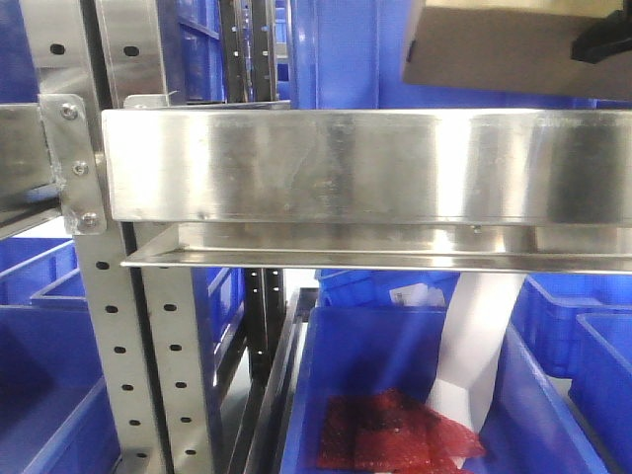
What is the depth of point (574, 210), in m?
0.292
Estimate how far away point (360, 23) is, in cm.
52.4
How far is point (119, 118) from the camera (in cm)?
29.7
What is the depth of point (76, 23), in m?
0.389
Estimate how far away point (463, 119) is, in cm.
28.3
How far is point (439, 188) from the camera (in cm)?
29.3
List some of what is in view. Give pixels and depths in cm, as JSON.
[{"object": "black perforated rack upright", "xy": [248, 29], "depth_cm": 101.0}, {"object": "perforated steel shelf upright", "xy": [149, 356], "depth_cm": 51.4}, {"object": "steel mounting bracket", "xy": [68, 134], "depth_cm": 41.9}, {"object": "stainless steel shelf tray", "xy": [467, 190], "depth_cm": 29.3}]
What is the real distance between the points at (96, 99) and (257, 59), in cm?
70.0
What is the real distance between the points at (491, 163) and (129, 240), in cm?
33.5
